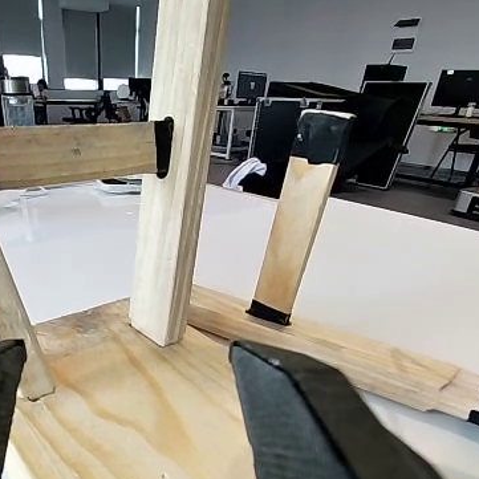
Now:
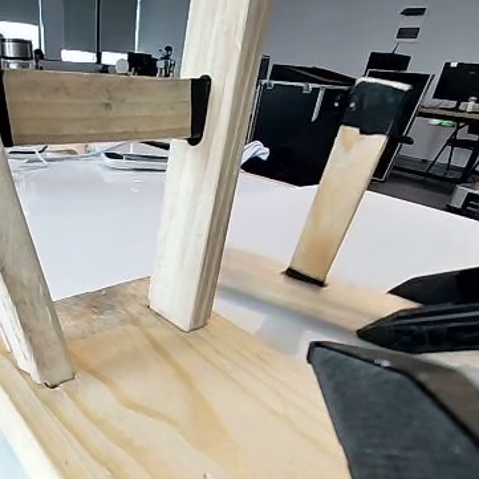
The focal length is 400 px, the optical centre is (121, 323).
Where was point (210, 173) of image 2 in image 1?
[176, 202]
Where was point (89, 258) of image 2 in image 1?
[81, 280]
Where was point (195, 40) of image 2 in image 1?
[159, 86]
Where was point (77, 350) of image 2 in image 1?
[60, 367]
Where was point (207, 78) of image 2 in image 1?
[170, 120]
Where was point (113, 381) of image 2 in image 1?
[89, 393]
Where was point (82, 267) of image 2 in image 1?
[74, 289]
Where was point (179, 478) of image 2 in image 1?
[141, 478]
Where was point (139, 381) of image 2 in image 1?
[113, 393]
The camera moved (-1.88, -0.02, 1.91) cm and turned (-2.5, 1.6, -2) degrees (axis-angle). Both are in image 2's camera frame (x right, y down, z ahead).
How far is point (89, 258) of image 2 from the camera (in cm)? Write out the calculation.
Same point in image 1: (81, 280)
Lens distortion: small
With the camera's turn undone = (81, 280) rotated by (2.5, -1.6, 2) degrees = (71, 261)
Shift in x = 71 - 89 = -18 px
Pixels from centre = 71 - 121 = -50 px
Depth = (focal length × move right - pixels from centre × move ahead) / shift = (400 × (-1.88) - (-50) × 1.91) / (-18) = (-752 - (-95.5)) / (-18) = -656.5 / (-18) = 36.5 cm
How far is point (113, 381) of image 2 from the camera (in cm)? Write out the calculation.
Same point in image 1: (89, 393)
Lens distortion: small
With the camera's turn undone = (89, 393) rotated by (2.5, -1.6, 2) degrees = (76, 374)
Shift in x = 76 - 113 = -37 px
Pixels from centre = 76 - 121 = -45 px
Depth = (focal length × move right - pixels from centre × move ahead) / shift = (400 × (-1.88) - (-45) × 1.91) / (-37) = (-752 - (-85.95)) / (-37) = -666.05 / (-37) = 18.0 cm
